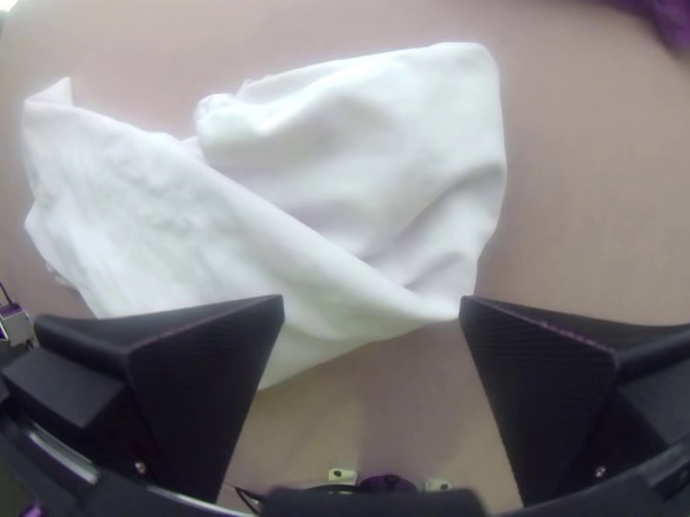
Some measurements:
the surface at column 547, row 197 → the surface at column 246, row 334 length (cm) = 17.9
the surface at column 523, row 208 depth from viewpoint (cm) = 17.5
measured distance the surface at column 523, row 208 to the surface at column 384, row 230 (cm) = 10.5
